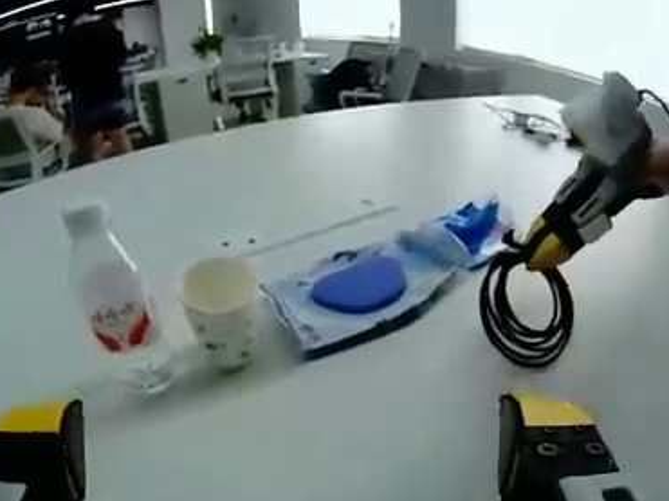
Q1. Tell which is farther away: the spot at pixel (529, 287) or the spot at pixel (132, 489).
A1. spot at pixel (529, 287)

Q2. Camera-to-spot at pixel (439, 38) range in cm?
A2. 261.4

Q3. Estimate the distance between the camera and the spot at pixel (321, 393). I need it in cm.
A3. 30.2

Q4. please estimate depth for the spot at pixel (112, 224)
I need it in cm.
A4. 54.5

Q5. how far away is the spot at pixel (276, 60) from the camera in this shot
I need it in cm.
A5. 300.2

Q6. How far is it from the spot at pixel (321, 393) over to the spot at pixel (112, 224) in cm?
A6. 45.5

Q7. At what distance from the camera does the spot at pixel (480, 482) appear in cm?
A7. 22.9

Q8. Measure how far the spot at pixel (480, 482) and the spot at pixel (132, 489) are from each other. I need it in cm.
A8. 25.4

